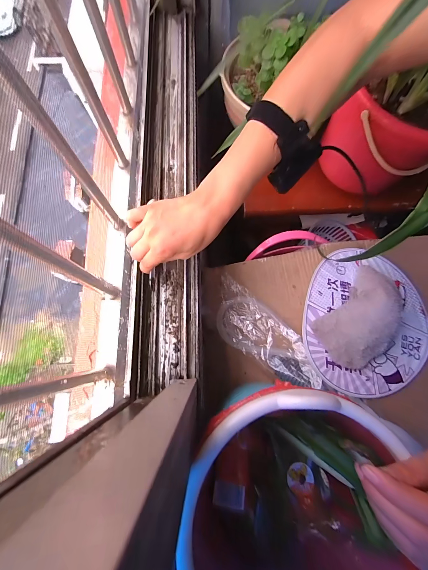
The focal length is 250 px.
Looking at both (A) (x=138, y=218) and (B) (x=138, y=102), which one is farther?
(B) (x=138, y=102)

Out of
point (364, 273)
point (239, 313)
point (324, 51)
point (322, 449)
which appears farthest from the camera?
point (239, 313)

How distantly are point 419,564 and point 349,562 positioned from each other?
12.9 cm

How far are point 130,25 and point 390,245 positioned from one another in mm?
726

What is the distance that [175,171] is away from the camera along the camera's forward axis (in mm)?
450

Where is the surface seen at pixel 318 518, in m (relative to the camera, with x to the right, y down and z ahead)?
(0.131, 0.295, 0.311)

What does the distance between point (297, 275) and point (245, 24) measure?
492 millimetres

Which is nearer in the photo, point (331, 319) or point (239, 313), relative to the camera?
point (331, 319)

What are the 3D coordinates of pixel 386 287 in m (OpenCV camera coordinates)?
(0.294, 0.004, 0.418)

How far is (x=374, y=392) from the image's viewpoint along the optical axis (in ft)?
1.39

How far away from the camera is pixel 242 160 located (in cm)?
28.8

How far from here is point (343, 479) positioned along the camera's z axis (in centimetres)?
27.0

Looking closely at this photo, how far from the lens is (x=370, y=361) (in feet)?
1.43

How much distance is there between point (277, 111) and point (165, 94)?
34.5 cm

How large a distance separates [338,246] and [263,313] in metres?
0.21

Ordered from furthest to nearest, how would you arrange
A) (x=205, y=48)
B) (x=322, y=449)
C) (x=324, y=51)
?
(x=205, y=48) > (x=322, y=449) > (x=324, y=51)

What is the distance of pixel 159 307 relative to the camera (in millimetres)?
391

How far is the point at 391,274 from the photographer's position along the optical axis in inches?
19.26

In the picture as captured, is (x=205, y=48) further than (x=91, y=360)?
Yes

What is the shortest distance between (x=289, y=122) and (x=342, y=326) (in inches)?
12.36

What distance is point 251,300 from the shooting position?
53.8 centimetres

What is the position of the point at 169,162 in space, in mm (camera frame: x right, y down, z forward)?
(-81, -226, 452)

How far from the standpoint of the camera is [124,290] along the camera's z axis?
0.35 m
